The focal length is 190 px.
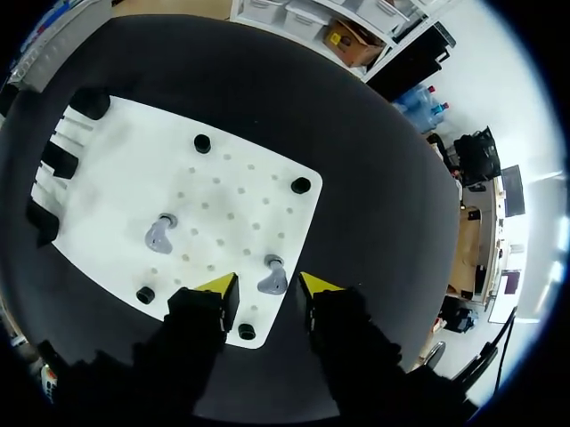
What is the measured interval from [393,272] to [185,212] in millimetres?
220

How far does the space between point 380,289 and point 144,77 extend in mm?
342

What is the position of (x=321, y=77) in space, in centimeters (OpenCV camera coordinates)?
(5.7, -15.4, 17.9)

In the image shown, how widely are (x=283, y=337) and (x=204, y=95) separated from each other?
0.228 meters

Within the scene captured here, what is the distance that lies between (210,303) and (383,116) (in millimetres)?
273

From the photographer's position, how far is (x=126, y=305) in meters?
0.103

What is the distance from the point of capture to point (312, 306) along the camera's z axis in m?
0.079

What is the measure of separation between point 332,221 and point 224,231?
9.1 centimetres

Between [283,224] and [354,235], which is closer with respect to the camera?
[283,224]

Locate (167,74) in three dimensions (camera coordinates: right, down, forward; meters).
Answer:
(-0.108, -0.136, 0.133)

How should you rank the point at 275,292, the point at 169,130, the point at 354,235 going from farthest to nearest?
the point at 354,235, the point at 169,130, the point at 275,292

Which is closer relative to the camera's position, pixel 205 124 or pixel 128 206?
pixel 128 206

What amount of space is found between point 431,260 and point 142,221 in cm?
35.8

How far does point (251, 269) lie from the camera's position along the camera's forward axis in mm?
132

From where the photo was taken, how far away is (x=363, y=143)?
0.182 m

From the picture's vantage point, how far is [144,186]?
0.380 feet

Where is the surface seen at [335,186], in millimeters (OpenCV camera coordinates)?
(56, -19, 164)

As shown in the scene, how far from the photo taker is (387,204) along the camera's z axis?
0.182 meters

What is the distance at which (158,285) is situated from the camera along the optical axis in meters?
0.111

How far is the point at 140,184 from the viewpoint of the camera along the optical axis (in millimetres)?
115

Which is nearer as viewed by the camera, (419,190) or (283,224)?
(283,224)

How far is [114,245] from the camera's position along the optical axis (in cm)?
10.3

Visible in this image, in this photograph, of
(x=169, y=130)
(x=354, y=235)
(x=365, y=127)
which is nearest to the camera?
(x=169, y=130)
